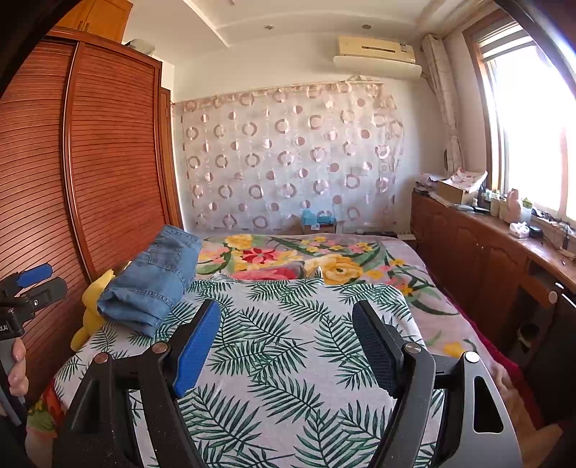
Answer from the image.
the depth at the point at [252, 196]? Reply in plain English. That's 2.10 metres.
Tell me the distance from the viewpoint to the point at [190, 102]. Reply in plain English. I'd estimate 1.82 metres.
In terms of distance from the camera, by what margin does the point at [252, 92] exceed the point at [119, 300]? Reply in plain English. It's 1.42 metres deeper.
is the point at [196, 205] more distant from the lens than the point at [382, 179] Yes
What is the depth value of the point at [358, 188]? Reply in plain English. Maybe 1.95 metres.
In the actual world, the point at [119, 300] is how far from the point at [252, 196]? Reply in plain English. Approximately 1.85 metres.
